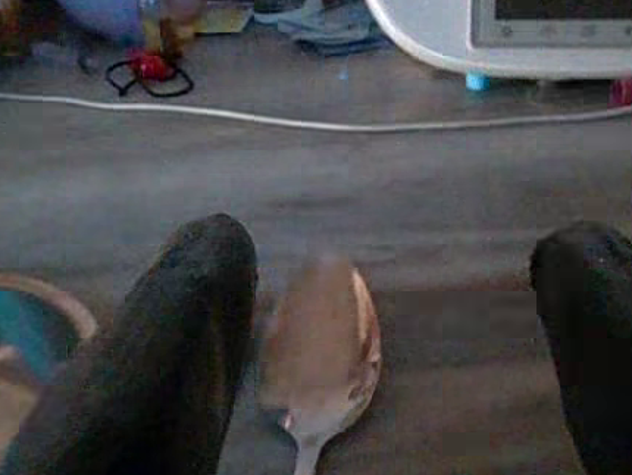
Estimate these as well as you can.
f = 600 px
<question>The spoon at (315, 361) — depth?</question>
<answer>From the lens, the spoon at (315, 361) is about 19.5 centimeters away.</answer>
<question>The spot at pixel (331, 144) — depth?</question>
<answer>From the lens, the spot at pixel (331, 144) is about 34.4 centimeters away.</answer>
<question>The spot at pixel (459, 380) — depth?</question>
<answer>From the lens, the spot at pixel (459, 380) is about 19.8 centimeters away.</answer>
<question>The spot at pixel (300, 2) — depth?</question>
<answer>From the lens, the spot at pixel (300, 2) is about 53.2 centimeters away.</answer>
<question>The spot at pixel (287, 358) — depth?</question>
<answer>From the lens, the spot at pixel (287, 358) is about 19.8 centimeters away.</answer>
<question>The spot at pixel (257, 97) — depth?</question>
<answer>From the lens, the spot at pixel (257, 97) is about 40.8 centimeters away.</answer>
